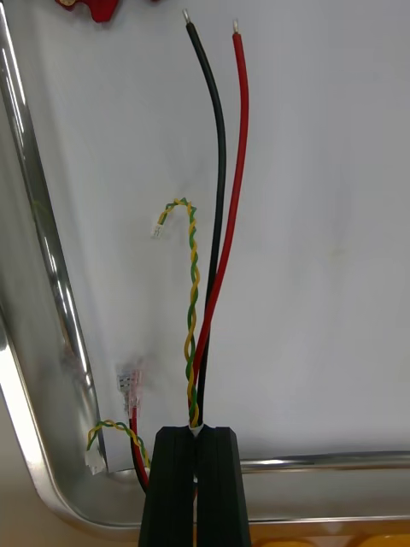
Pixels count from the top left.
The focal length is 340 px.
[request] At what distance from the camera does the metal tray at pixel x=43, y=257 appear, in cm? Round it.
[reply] 14cm
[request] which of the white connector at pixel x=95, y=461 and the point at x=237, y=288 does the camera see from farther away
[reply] The white connector at pixel x=95, y=461
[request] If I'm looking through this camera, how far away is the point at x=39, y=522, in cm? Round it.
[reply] 20cm
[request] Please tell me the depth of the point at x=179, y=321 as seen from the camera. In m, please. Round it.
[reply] 0.15m
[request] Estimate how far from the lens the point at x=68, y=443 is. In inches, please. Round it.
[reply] 6in
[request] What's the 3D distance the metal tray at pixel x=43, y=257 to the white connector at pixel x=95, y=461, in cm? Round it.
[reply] 11cm
